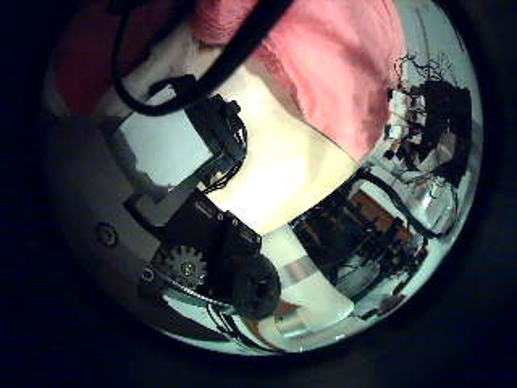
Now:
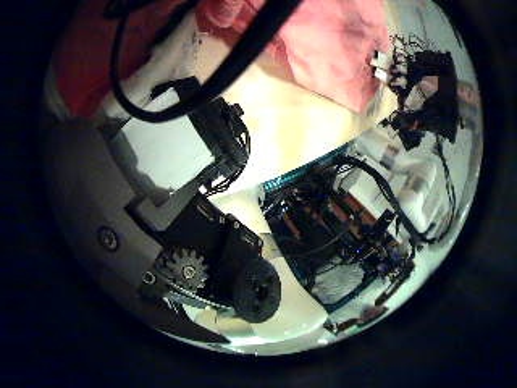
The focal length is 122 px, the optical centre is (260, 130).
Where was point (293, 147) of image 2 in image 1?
[322, 188]
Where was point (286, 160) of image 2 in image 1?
[316, 198]
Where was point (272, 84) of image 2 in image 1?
[312, 155]
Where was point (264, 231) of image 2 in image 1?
[302, 255]
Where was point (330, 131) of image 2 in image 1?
[351, 164]
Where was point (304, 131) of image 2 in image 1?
[332, 175]
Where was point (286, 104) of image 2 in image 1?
[321, 164]
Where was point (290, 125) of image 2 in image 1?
[322, 176]
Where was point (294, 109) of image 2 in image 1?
[327, 164]
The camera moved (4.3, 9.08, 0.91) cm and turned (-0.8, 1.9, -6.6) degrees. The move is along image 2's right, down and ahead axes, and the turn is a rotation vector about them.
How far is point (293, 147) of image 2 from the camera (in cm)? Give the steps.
In image 1: (322, 188)
Lens distortion: too large to triangulate
Depth ≈ 19.8 cm
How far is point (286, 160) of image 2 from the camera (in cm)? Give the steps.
In image 1: (316, 198)
Lens distortion: too large to triangulate
Depth ≈ 20.7 cm
